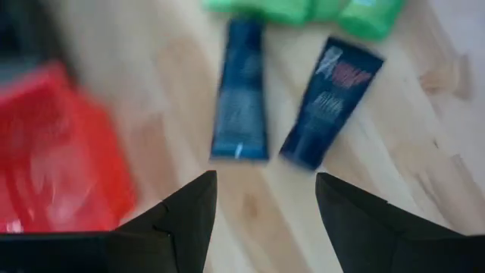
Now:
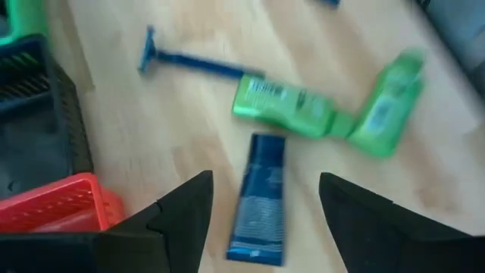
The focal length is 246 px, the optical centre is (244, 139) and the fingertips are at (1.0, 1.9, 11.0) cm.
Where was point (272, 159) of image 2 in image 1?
[249, 44]
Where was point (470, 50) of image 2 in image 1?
out of view
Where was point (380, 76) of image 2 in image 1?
out of view
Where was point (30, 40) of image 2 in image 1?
out of view
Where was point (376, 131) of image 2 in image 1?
[370, 3]
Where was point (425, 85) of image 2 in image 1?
out of view
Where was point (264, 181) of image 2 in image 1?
[241, 70]
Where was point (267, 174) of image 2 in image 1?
[244, 62]
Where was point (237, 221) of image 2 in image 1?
[218, 117]
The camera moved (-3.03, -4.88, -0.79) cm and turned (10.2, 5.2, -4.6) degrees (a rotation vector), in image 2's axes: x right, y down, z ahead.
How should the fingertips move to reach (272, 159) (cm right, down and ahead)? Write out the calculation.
Same point in image 1: (249, 44)
Lens distortion: small
Corrected for the turn = (249, 44) rotated by (-10.2, -5.2, 4.6) degrees = (232, 91)
Disparity in y = 91 - 159 = -68 px
Pixels from centre = 91 - 139 = -48 px
Depth = (focal length × move down - pixels from centre × move ahead) / disparity = (246 × (-4.88) - (-48) × (-0.79)) / (-68) = (-1200.48 - 37.92) / (-68) = -1238.4 / (-68) = 18.2 cm
Right of the camera = (x - centre x) × depth / focal length = (272 - 244) × 18.2 / 246 = 2.1 cm
Down from the camera = (y - centre y) × depth / focal length = (159 - 139) × 18.2 / 246 = 1.5 cm
From the fingertips = (right, down, depth) - fingertips = (2.1, 1.5, 18.2) - (1.0, 1.9, 11.0) = (1.1, -0.4, 7.2) cm
Would the fingertips close on that exact spot? no
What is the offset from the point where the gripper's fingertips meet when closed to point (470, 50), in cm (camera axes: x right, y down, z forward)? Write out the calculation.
Same point in image 1: out of view, so can't triangulate
Estimated depth ≈ 23.8 cm
Right of the camera ≈ 22.2 cm
Down from the camera ≈ -8.7 cm
From the fingertips = (right, down, depth) - fingertips = (22.2, -8.7, 23.8) - (1.0, 1.9, 11.0) = (21.2, -10.6, 12.8) cm
Would the fingertips close on that exact spot? no
